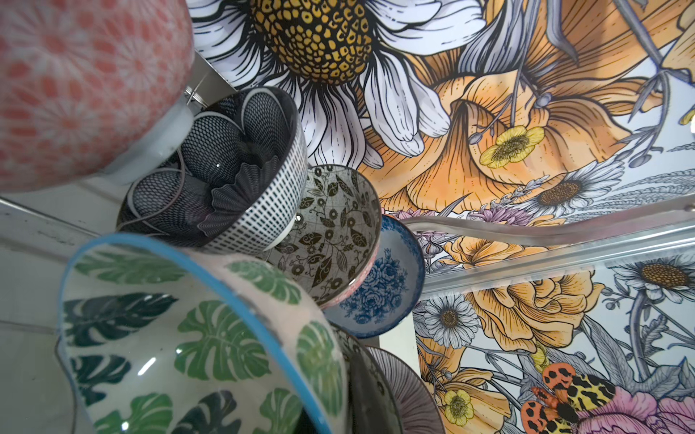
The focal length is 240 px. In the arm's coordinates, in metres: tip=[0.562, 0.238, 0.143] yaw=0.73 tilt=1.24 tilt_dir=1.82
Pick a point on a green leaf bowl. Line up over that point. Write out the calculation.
Green leaf bowl: pixel (210, 338)
Going straight down, the gripper lands at: (255, 372)
Offset right in the picture ≈ -0.018 m
Offset up in the picture ≈ 0.014 m
Picture right, in the arm's axes = (cos(yaw), sin(yaw)) = (cos(0.73), sin(0.73)) = (0.745, 0.667)
Picture up, in the arm's axes = (-sin(yaw), cos(yaw)) = (-0.667, 0.745)
Move = offset right × picture right + offset up × picture up = -0.018 × (0.745, 0.667) + 0.014 × (-0.667, 0.745) = (-0.023, -0.002) m
Goal = tip + move = (0.562, 0.238) + (-0.023, -0.002) = (0.539, 0.236) m
Length of the move = √((-0.023)² + (-0.002)²) = 0.023 m
Already lined up (within 0.02 m)? 0.023 ≥ 0.02, so no
